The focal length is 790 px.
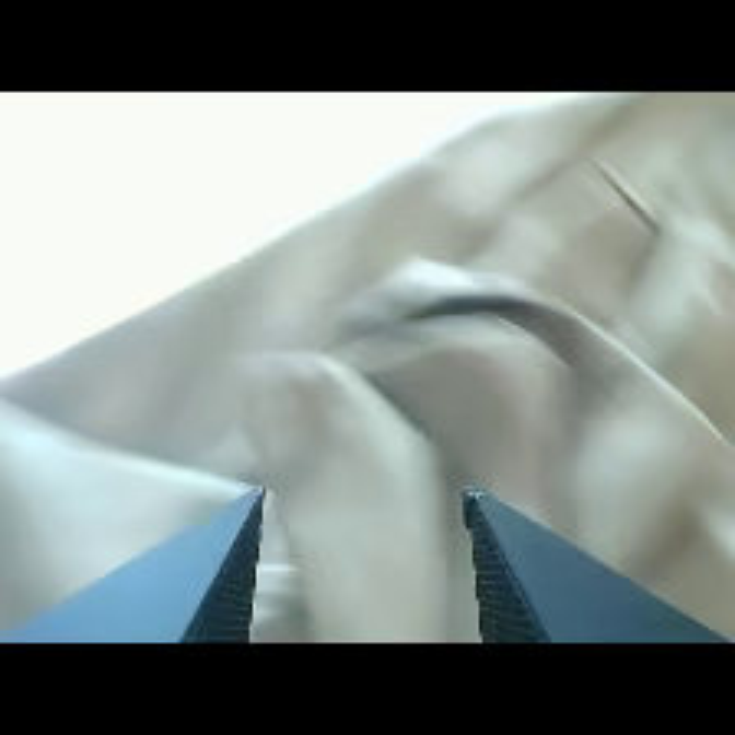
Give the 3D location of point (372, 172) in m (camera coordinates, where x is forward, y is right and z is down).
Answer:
(0.332, 0.012, -0.088)

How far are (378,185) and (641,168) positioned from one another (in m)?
0.12

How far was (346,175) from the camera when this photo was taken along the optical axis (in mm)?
331

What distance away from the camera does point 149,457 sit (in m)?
0.28

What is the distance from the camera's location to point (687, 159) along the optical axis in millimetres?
357

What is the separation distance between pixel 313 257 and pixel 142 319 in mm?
70

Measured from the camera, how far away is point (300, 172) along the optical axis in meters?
0.33

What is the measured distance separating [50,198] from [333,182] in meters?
0.11

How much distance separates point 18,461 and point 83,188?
0.11 metres

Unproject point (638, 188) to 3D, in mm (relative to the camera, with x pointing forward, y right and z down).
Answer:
(347, 130, -85)

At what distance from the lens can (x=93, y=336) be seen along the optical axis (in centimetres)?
29.1

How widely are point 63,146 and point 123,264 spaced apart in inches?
2.30

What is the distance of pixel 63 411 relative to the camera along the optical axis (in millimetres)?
281

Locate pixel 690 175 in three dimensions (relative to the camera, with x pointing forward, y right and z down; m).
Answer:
(0.354, 0.156, -0.093)

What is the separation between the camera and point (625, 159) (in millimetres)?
352

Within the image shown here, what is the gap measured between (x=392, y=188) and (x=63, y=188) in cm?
13.3

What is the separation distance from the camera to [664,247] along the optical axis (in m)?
0.34

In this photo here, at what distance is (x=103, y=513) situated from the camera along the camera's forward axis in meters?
0.27
